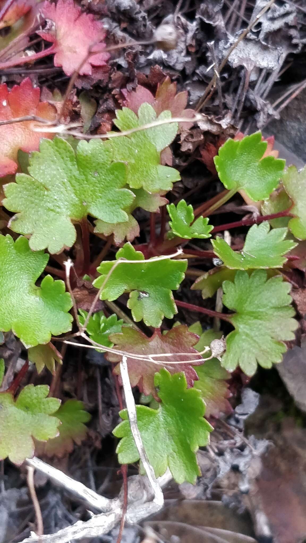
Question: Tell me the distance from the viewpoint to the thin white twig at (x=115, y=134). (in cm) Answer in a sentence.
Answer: Seen from the camera, the thin white twig at (x=115, y=134) lies at a depth of 10.6 centimetres.

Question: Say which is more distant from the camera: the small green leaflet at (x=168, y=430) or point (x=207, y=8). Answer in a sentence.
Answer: Of the small green leaflet at (x=168, y=430) and point (x=207, y=8), the one farther from the camera is point (x=207, y=8).

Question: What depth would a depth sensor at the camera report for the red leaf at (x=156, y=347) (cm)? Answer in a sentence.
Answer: Seen from the camera, the red leaf at (x=156, y=347) lies at a depth of 10.7 centimetres.

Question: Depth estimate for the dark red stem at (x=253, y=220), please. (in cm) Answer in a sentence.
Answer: The depth of the dark red stem at (x=253, y=220) is 11.5 centimetres.

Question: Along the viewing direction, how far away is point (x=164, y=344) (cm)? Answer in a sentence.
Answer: The camera sees point (x=164, y=344) at a depth of 10.7 centimetres.

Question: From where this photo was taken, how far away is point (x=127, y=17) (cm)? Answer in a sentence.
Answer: The range from the camera to point (x=127, y=17) is 12.2 centimetres.

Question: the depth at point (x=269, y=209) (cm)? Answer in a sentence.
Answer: Point (x=269, y=209) is at a depth of 11.8 centimetres.

